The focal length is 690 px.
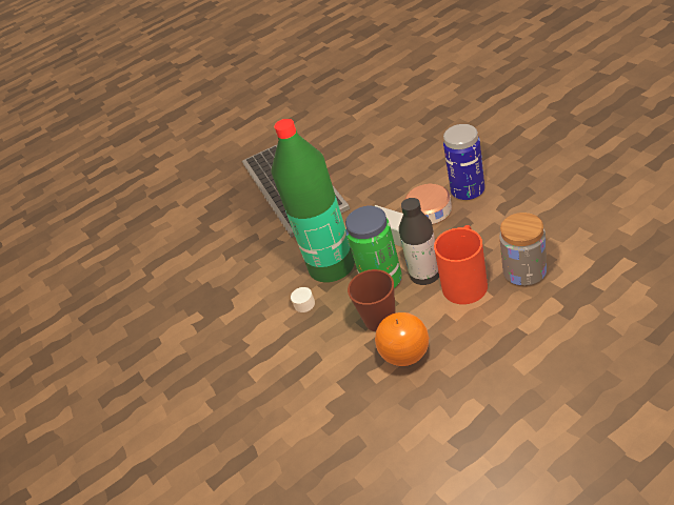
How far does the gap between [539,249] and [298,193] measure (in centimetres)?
38.6

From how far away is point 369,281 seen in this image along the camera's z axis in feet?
3.713

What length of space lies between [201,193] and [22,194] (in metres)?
0.502

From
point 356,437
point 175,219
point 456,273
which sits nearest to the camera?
point 356,437

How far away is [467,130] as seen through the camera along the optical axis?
123.7 cm

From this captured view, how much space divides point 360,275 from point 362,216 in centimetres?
9.5

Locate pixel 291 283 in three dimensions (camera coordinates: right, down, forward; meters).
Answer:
(-0.083, 0.056, 1.260)

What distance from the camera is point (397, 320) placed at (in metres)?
1.032

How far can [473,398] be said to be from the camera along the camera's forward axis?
1.005 meters

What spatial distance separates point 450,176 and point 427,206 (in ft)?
0.245

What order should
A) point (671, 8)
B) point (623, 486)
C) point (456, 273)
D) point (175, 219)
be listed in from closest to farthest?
point (623, 486) < point (456, 273) < point (175, 219) < point (671, 8)

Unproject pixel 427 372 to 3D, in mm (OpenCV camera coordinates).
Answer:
(137, 183, 1054)

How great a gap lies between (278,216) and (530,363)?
1.934 feet

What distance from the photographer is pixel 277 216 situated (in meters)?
1.394

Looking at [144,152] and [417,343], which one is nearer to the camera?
[417,343]

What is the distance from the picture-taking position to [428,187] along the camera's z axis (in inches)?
51.46

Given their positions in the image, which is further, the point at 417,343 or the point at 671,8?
the point at 671,8

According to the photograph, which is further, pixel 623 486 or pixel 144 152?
pixel 144 152

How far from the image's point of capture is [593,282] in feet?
3.620

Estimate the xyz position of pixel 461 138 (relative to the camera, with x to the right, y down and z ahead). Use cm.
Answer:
(22.0, -20.2, 122.6)

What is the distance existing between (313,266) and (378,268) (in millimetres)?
135

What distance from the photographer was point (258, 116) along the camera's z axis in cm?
170.2

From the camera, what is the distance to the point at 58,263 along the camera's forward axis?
4.806 ft
